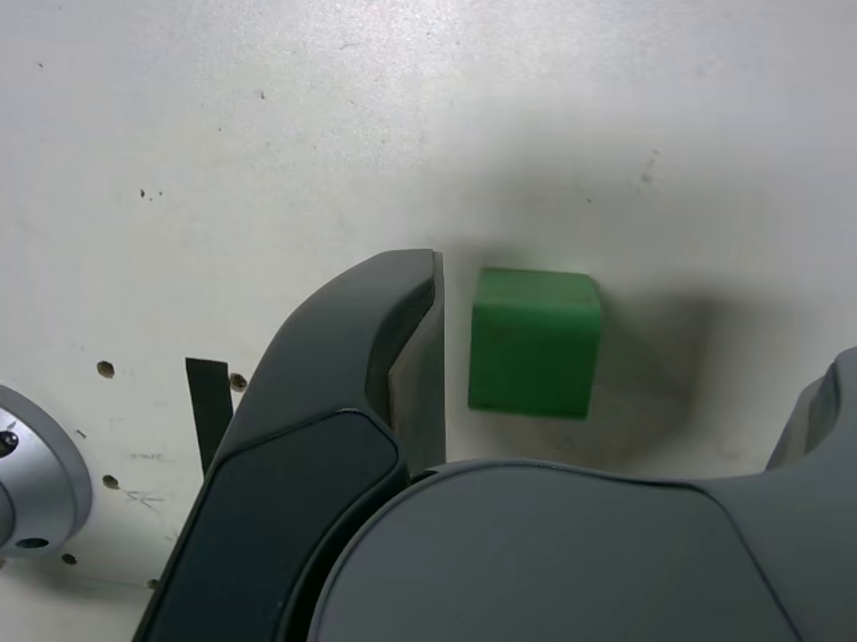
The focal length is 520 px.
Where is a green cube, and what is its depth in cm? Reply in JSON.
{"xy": [537, 320], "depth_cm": 15.8}
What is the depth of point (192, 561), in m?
0.06
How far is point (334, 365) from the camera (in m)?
0.09
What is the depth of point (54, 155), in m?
0.21
